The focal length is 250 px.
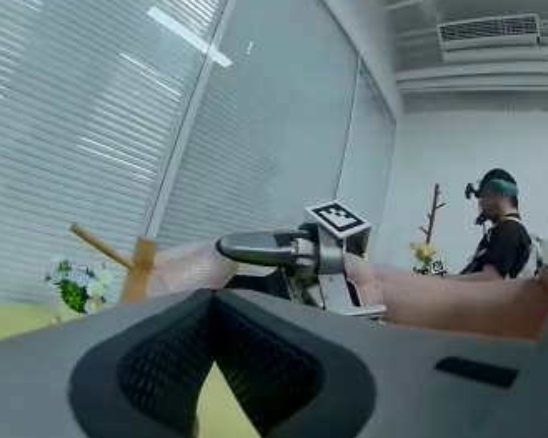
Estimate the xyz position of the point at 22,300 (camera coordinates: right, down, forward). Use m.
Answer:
(-0.611, 0.248, 0.442)

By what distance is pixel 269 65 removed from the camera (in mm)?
917

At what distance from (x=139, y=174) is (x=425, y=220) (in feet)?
7.943

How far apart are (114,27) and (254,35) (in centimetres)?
55.7

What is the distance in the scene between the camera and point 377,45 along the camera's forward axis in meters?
1.779

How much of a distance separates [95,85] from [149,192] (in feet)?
1.112

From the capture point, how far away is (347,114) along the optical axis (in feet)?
4.914

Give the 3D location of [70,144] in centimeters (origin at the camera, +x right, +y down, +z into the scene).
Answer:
(-49.2, -17.0, 46.5)

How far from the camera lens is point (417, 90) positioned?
223.6 centimetres

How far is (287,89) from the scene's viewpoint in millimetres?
1029

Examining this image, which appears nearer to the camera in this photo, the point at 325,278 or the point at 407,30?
the point at 325,278

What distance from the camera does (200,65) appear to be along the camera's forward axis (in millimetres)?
687

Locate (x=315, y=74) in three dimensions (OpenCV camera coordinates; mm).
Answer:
(243, -728, 1176)

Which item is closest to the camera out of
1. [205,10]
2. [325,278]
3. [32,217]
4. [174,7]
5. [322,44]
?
[325,278]

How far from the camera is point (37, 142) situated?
1.313ft

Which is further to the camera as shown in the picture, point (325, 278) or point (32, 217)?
point (32, 217)

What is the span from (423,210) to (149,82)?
8.069 feet

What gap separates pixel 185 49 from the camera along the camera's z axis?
634 mm

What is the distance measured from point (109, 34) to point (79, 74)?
145 mm

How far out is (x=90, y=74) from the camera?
0.450 metres

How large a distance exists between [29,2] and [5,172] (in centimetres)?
42.9

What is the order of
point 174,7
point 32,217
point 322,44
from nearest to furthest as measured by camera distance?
point 32,217 → point 174,7 → point 322,44

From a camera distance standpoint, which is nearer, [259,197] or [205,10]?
[205,10]
